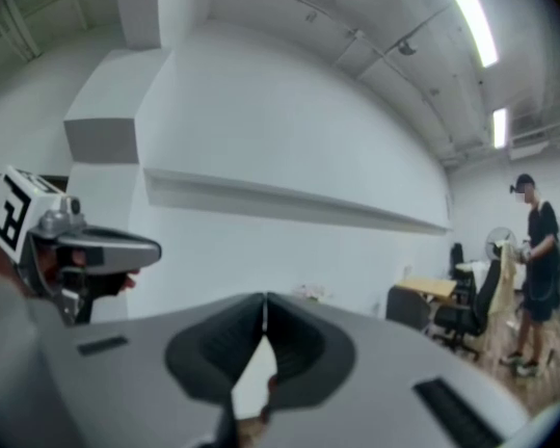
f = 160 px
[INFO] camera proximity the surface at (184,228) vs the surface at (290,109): The surface at (184,228).
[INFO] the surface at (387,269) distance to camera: 58.3 inches.
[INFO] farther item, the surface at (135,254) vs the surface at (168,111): The surface at (168,111).
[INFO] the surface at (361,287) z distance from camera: 50.7 inches.
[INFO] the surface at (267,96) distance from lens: 32.2 inches.
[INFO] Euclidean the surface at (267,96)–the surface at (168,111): 23.6 inches.
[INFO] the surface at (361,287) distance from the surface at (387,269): 18.1 inches.
